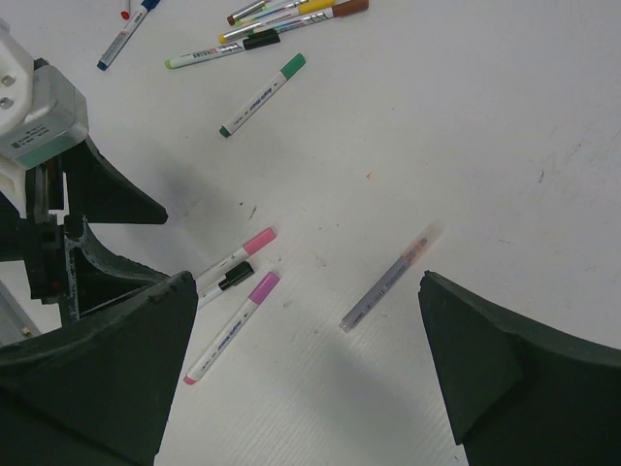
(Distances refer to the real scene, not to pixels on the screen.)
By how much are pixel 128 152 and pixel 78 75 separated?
0.157 meters

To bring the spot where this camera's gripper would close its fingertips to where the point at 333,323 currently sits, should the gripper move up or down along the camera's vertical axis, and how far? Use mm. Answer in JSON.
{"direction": "down", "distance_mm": 59}

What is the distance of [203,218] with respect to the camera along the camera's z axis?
38.5 centimetres

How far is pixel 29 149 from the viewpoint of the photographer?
0.188 meters

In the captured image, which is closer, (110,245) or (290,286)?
(290,286)

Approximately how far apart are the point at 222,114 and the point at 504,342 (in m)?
0.396

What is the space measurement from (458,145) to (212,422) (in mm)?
333

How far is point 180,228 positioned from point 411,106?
0.263 metres

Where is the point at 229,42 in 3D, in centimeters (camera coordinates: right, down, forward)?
(-9.8, -23.0, 44.6)

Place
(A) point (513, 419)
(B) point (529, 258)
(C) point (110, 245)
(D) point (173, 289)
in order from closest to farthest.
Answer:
1. (A) point (513, 419)
2. (D) point (173, 289)
3. (B) point (529, 258)
4. (C) point (110, 245)

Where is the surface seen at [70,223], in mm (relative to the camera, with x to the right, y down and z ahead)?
(-134, -7, 208)

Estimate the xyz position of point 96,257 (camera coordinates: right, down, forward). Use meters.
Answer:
(-0.131, 0.013, 0.228)

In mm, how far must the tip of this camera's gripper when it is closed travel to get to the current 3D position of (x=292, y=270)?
202

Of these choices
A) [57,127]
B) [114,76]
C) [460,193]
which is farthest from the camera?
[114,76]

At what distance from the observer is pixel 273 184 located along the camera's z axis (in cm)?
38.0

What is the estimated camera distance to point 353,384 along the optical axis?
0.311 m

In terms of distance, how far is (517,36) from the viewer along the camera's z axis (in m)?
0.372

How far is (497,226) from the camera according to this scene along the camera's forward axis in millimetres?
324

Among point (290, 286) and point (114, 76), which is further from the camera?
point (114, 76)

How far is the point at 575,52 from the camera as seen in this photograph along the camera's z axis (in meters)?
0.354

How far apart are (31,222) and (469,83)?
1.233 ft

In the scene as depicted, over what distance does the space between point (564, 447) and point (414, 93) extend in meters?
0.362

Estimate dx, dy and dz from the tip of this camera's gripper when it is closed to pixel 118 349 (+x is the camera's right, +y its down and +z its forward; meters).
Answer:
(-0.044, 0.009, -0.061)

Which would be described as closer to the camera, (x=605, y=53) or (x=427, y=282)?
(x=427, y=282)

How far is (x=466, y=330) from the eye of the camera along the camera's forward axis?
10.6 cm

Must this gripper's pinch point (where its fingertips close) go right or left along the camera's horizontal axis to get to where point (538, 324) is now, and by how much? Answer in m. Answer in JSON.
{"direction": "right", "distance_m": 0.058}

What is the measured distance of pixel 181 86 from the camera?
44.3 cm
